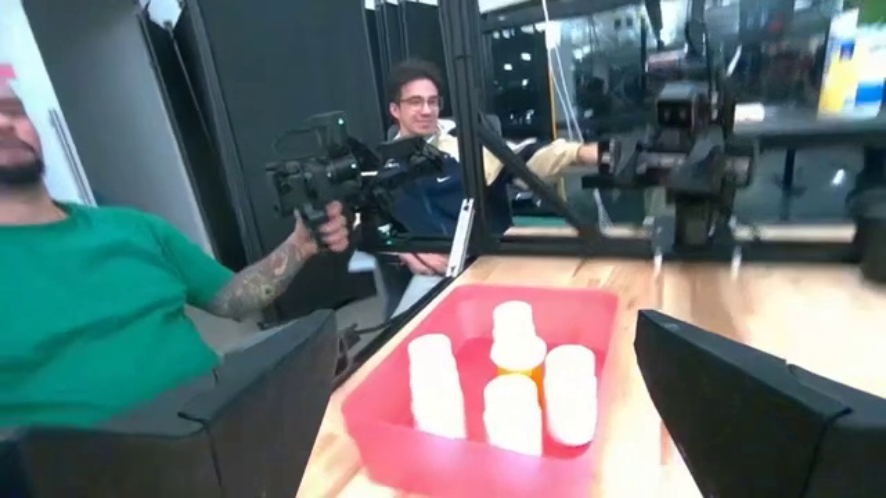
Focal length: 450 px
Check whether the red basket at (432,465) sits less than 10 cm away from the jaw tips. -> no
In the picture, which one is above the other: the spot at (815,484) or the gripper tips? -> the gripper tips
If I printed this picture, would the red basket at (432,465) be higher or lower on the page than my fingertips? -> lower
